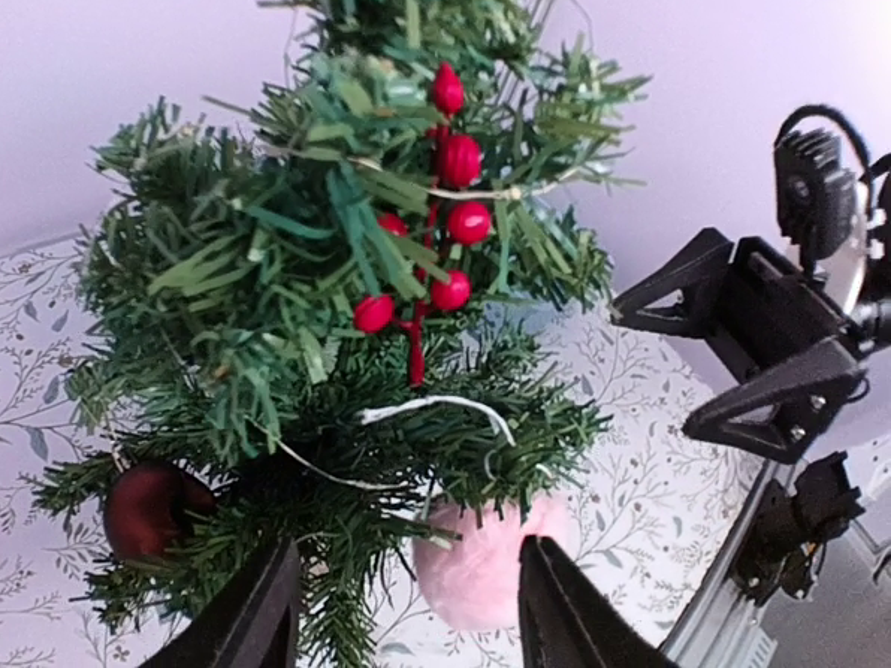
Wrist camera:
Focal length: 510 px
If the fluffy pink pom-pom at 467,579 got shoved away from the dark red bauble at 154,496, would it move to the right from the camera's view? yes
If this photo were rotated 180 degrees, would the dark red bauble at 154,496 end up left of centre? no
